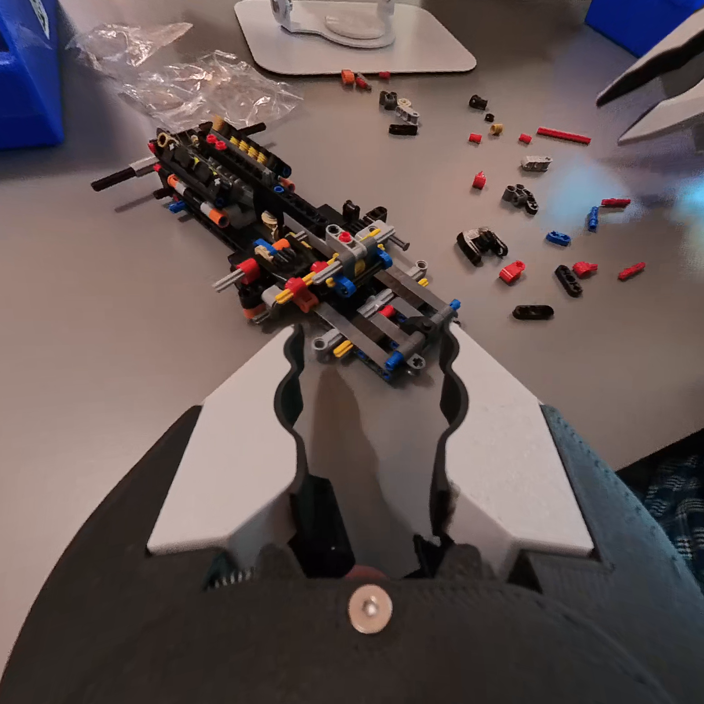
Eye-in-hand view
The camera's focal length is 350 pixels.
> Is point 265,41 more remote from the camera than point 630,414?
Yes
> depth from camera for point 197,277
200mm
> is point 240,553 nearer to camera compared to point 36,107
Yes
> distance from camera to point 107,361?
170mm
